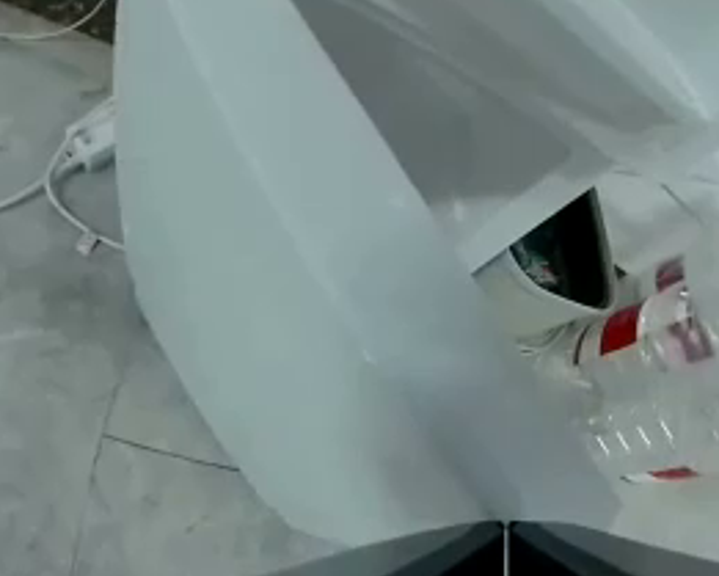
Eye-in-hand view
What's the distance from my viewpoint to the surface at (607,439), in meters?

0.442 meters.

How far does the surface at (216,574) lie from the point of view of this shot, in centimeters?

38.4 centimeters.

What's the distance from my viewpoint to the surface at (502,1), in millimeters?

128 millimeters.

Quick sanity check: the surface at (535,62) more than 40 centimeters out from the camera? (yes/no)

No.

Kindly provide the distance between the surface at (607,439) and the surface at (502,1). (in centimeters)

50.8 centimeters.

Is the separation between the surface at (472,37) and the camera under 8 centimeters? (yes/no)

No.

